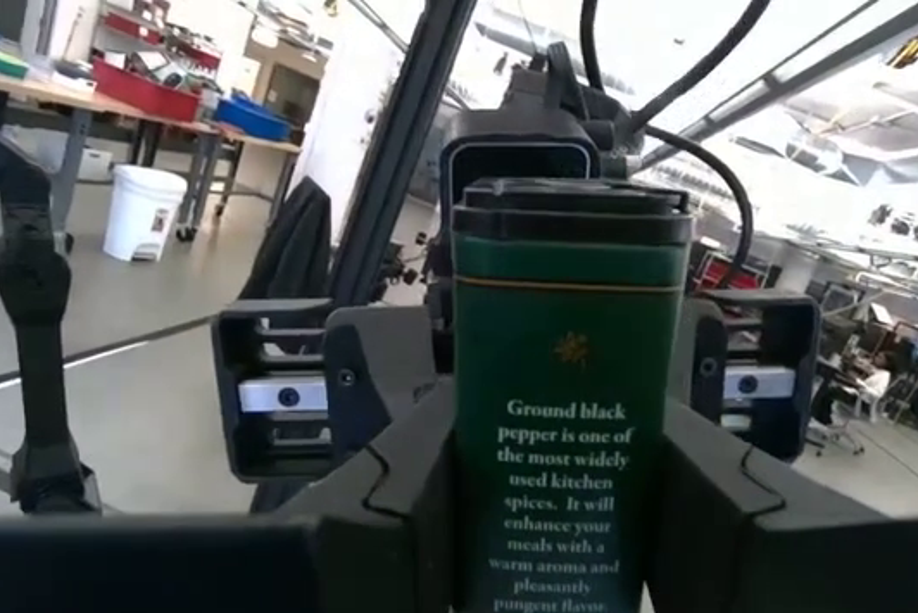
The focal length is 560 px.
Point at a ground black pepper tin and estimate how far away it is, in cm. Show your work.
Position in the image: (575, 311)
Opposite edges: (455, 397), (664, 405)
Apparent size = √((664 - 455)² + (405 - 397)²) = 209 px
Real size ≈ 2.8 cm
Depth = focal length × real size / apparent size = 560 × 2.8 / 209 = 7.5 cm
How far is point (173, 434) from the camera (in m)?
2.281
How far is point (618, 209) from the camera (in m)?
0.069
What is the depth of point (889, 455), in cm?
589.0
